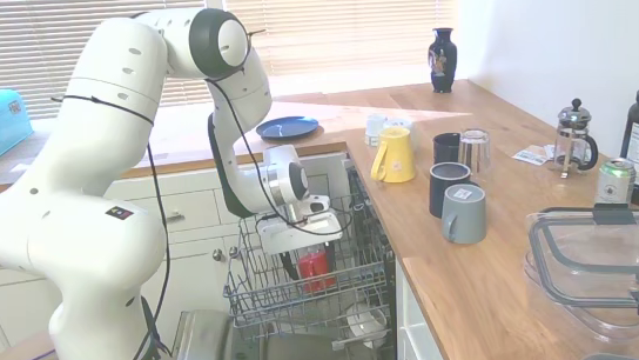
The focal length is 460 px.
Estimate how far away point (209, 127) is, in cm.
88.5
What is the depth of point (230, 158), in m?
0.94
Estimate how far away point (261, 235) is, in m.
1.12
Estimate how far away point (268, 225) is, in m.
1.11
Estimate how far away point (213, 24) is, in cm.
65.7
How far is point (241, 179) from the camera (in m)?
0.99
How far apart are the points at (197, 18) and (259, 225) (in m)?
0.59
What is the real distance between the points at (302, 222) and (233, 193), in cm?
20.0
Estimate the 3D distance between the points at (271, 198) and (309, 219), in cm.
14.8
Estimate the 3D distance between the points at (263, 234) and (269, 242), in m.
0.03
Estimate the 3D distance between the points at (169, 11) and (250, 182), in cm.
40.2
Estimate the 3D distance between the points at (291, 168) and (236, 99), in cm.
22.6
